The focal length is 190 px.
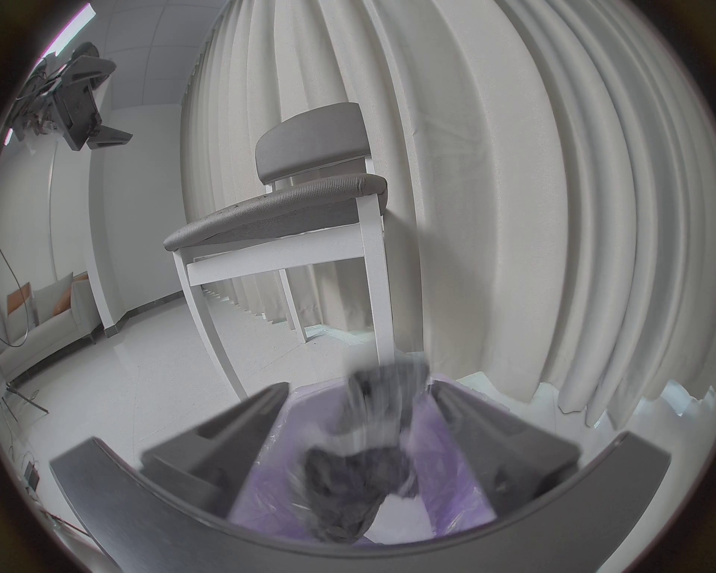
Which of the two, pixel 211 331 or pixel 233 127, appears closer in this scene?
pixel 211 331

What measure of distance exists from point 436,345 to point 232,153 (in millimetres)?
1109

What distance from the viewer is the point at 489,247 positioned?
1.029 ft

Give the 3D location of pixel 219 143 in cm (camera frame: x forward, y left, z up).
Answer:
(75.7, 75.4, 77.8)

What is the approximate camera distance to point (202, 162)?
105.4 cm

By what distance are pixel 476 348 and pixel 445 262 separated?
0.219 m

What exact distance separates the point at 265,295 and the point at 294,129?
2.343 ft

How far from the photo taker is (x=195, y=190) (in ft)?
4.335

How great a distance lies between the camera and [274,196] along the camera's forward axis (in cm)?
19.7

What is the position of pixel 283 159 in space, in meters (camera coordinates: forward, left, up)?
(0.515, 0.230, 0.395)

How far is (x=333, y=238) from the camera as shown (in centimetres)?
22.1

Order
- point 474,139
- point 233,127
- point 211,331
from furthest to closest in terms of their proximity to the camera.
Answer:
point 233,127 > point 211,331 > point 474,139

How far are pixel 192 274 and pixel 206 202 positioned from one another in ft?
4.497

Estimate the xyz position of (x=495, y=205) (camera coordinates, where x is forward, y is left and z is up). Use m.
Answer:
(0.288, -0.252, 0.147)

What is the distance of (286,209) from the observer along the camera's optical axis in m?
0.200

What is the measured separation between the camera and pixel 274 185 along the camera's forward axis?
1.887 ft

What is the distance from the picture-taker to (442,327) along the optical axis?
0.360 m

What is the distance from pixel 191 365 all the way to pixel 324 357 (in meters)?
0.600

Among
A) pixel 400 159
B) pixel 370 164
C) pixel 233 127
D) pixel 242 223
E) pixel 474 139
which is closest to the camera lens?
pixel 242 223

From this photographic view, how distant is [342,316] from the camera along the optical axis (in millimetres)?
698

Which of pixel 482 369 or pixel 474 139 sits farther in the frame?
pixel 482 369

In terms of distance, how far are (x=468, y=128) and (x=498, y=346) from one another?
424 millimetres

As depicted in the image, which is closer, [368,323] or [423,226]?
[423,226]
